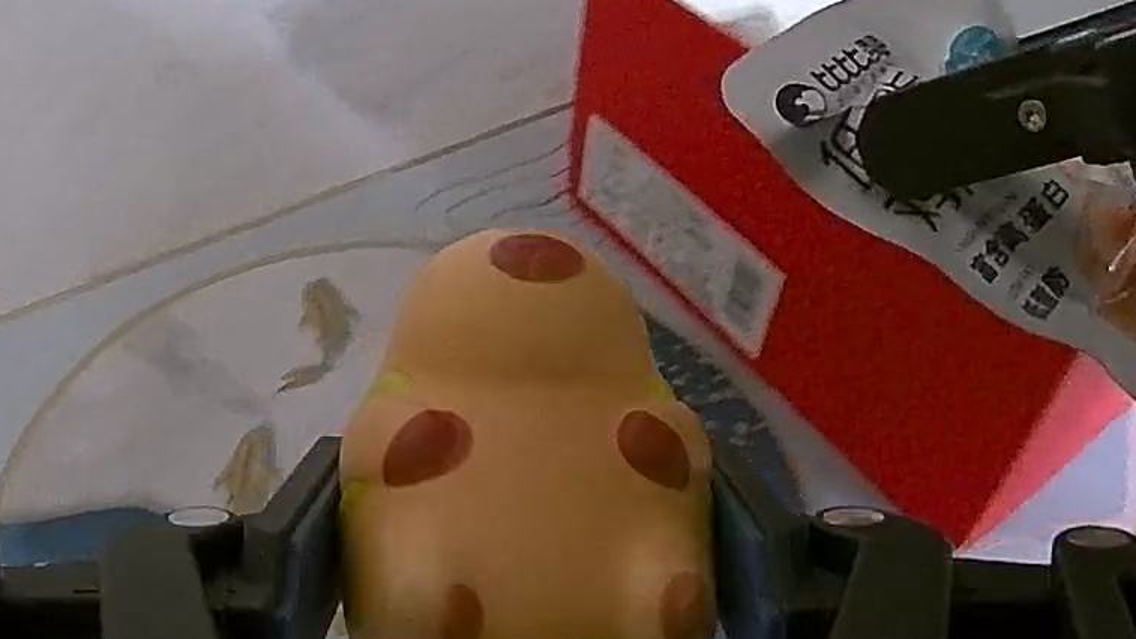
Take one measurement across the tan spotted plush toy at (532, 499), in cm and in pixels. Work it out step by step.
Actual size ≈ 4.0 cm
Endpoints: (340, 504), (710, 496)
Size in pixels = √((710 − 340)² + (504 − 496)²) = 370 px
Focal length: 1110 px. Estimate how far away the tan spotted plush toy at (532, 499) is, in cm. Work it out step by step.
Depth = focal length × actual size / size in pixels = 1110 × 4.0 / 370 = 12.0 cm
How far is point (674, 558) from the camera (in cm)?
10.8
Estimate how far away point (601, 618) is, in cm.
10.3
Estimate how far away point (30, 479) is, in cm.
30.8
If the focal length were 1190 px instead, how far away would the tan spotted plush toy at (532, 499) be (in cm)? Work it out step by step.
Depth = focal length × actual size / size in pixels = 1190 × 4.0 / 370 = 12.9 cm
